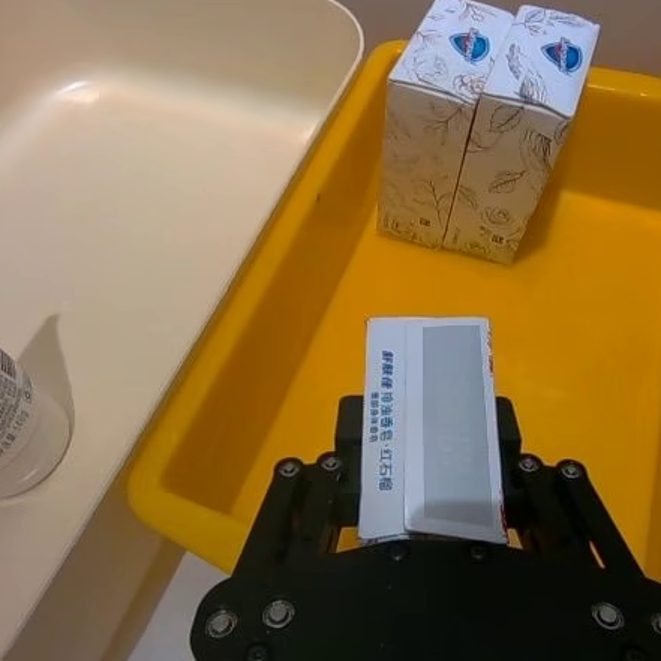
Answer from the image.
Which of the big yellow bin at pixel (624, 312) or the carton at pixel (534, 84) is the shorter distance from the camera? the carton
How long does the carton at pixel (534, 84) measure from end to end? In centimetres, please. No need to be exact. close to 11cm
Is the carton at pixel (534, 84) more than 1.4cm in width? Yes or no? yes
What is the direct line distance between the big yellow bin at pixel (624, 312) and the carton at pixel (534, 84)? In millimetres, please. 122mm or so.
